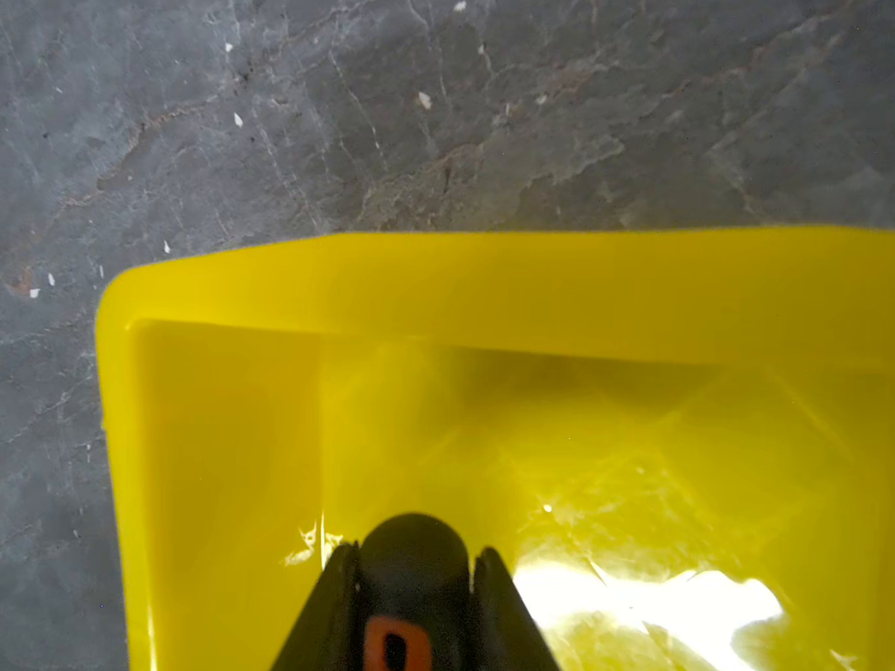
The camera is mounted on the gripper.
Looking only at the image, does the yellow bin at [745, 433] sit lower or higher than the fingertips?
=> higher
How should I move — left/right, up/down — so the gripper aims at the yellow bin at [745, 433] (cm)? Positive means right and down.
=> 8.9, -0.6
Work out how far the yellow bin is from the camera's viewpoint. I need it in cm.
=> 12.0
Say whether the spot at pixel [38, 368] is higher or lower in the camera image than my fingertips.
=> higher
